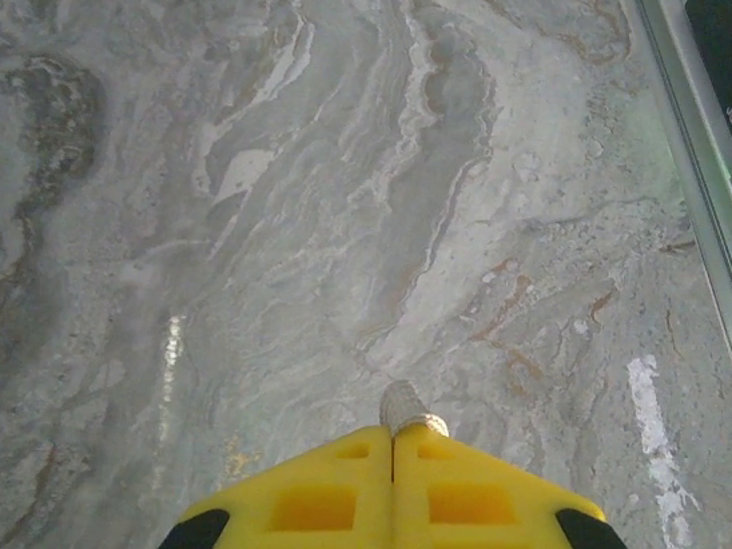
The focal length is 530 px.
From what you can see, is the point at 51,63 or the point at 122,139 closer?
the point at 122,139

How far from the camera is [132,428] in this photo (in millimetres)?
216

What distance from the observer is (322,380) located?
0.699 feet

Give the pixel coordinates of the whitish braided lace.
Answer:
(412,408)

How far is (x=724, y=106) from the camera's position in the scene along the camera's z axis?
236mm

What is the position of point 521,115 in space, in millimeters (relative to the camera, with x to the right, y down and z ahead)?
(76, -78, 251)

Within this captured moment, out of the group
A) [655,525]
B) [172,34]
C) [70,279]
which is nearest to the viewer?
[655,525]

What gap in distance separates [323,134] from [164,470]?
0.167 m

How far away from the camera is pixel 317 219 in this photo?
243mm

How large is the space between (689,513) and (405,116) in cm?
20.3

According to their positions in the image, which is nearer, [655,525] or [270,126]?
[655,525]

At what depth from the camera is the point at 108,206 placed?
263mm

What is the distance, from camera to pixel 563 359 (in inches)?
7.96

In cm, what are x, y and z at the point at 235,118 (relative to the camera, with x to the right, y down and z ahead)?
(-6.8, -8.2, 27.5)

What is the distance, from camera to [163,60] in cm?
30.0

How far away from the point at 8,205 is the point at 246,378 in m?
0.165

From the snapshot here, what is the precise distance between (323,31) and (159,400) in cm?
21.1

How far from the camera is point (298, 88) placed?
0.910ft
